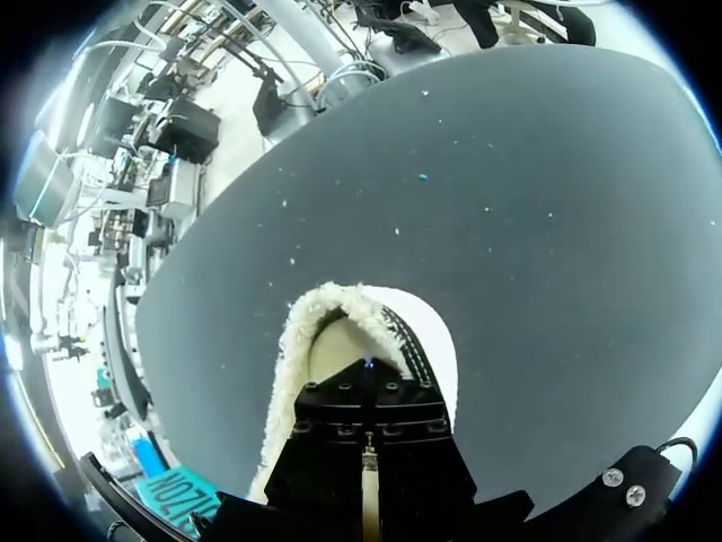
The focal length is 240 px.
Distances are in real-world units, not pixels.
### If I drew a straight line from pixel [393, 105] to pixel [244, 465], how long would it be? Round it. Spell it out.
Thirty-five centimetres.

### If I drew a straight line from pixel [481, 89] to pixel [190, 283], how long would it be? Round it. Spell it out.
Thirty centimetres.

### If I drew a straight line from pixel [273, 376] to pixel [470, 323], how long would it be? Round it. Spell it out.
Thirteen centimetres.

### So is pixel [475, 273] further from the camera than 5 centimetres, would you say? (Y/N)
Y.

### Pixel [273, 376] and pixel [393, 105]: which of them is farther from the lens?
Pixel [273, 376].

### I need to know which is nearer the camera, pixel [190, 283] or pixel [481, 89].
Pixel [481, 89].

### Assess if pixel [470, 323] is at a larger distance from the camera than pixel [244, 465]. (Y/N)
N.

